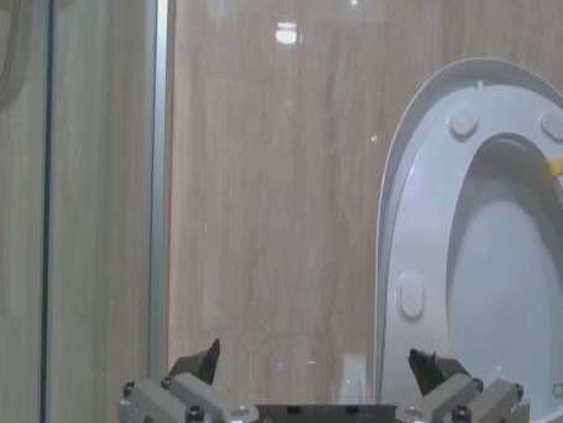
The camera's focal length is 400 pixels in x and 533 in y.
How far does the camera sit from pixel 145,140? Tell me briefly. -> Around 826 mm.
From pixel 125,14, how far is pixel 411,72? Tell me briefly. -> I get 584 mm.
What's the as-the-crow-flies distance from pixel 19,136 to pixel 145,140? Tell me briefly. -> ~374 mm
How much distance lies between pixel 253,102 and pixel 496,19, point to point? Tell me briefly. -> About 555 mm.
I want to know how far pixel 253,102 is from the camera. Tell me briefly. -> Estimated at 877 mm.
